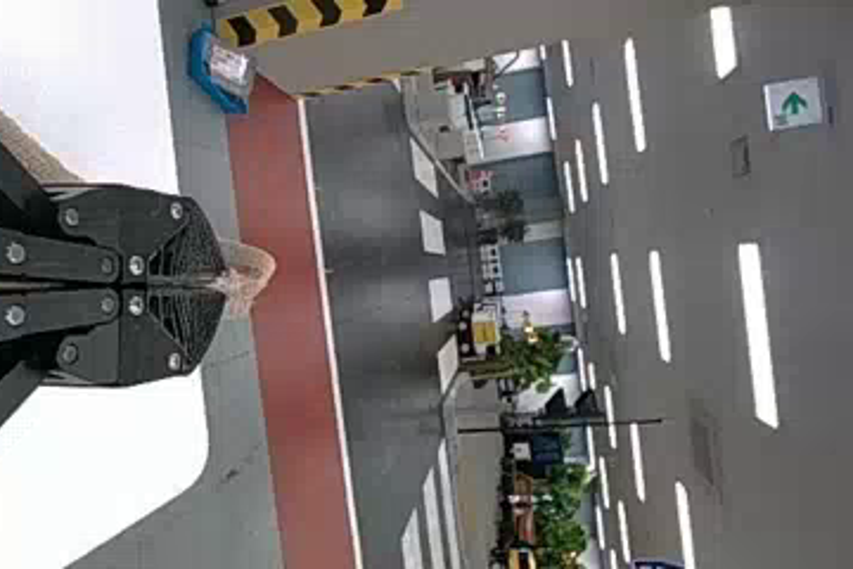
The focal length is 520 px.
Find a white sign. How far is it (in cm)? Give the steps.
Pixel: (794, 98)
Edge pixels: (791, 82), (798, 127)
Size in the image = sqrt((798 - 791)^2 + (127 - 82)^2) = 46 px
Real size ≈ 21.8 cm
Depth = focal length * real size / size in the image = 520 * 21.8 / 46 = 246.4 cm
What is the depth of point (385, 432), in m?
3.953
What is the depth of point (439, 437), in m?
6.054
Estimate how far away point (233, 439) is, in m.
1.949
